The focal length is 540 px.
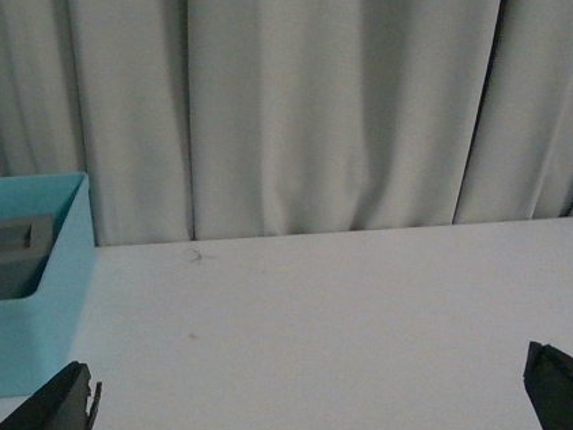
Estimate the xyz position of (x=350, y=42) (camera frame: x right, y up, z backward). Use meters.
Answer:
(0.064, 0.174, -0.567)

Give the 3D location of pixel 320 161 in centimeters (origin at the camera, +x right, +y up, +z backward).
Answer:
(3.8, 6.1, -63.0)

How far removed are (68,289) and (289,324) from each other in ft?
0.688

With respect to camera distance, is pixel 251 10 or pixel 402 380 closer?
pixel 402 380

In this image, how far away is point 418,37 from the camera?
1.836ft

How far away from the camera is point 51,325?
41.5cm

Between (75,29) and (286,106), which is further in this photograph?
(286,106)

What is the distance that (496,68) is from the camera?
59.2 cm

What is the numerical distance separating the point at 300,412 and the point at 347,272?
20.8 cm

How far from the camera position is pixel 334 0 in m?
0.545

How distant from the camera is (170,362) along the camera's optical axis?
1.541 feet

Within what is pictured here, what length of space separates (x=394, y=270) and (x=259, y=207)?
0.170 meters

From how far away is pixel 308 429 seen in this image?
1.351 feet

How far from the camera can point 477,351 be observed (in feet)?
1.628

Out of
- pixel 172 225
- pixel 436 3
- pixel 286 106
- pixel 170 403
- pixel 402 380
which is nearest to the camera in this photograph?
pixel 170 403

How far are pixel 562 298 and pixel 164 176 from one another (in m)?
0.441

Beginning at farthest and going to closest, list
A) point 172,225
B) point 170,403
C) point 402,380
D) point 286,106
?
point 172,225 > point 286,106 > point 402,380 > point 170,403

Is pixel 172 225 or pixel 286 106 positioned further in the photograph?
pixel 172 225

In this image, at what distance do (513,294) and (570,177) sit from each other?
212 mm

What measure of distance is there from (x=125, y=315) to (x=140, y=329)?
30mm

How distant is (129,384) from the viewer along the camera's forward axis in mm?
445

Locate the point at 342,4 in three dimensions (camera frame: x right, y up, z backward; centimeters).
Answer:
(5.4, 20.6, -54.8)

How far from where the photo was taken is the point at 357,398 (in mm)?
443
